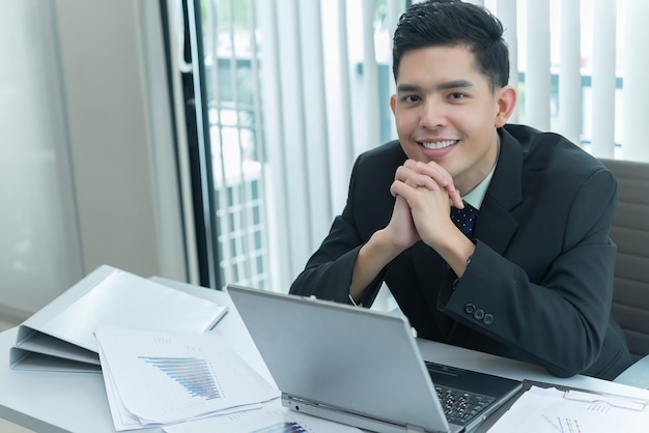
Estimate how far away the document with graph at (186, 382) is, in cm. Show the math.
Endpoints: (104, 379), (277, 391)
Real span ~ 21.9 cm
Span in pixels = sqrt((277 - 104)**2 + (391 - 379)**2) = 173 px
Focal length ~ 1420 px
Depth = focal length * real span / span in pixels = 1420 * 21.9 / 173 = 179.8 cm
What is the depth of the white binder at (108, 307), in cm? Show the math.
Endpoints: (15, 347), (226, 309)
Real span ~ 29.6 cm
Span in pixels = sqrt((226 - 15)**2 + (347 - 309)**2) = 214 px
Depth = focal length * real span / span in pixels = 1420 * 29.6 / 214 = 196.4 cm
